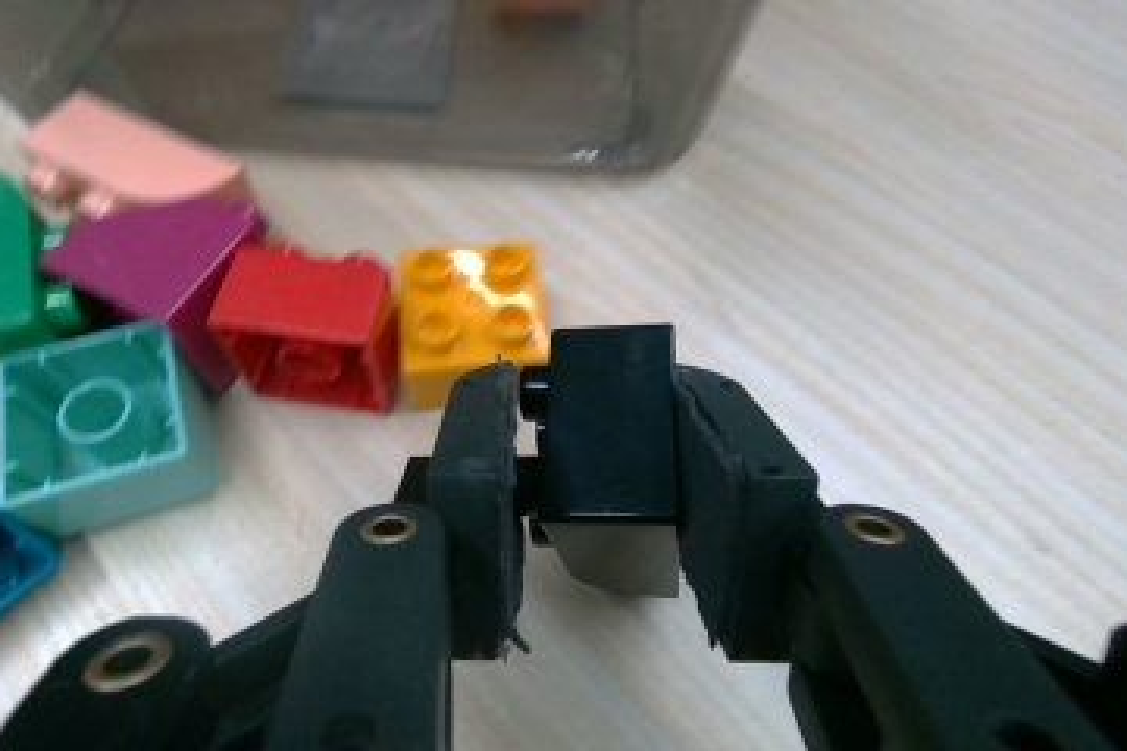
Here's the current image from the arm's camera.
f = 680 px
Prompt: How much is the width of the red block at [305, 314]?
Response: Best guess: 3.6cm.

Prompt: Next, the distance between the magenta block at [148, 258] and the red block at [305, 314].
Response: The distance is about 3.6cm.

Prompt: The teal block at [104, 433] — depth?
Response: 12.7cm or so.

